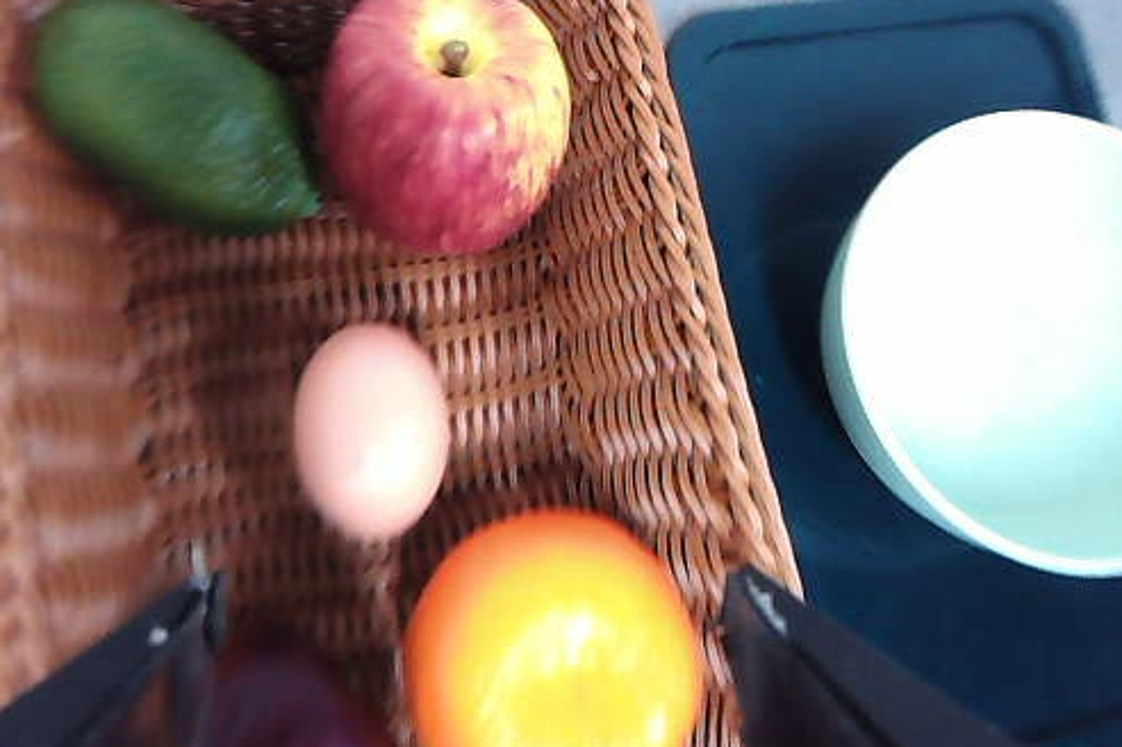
What gripper opening do I need for the pale egg? (in centimeters) Just the number. 4.3
What gripper opening do I need for the green avocado? (in centimeters) Just the number. 4.8
Estimate the actual length of the pale egg. (in centimeters) Just the number. 6.1
camera to the apple distance pls
(in centimeters) Just the number. 26.4
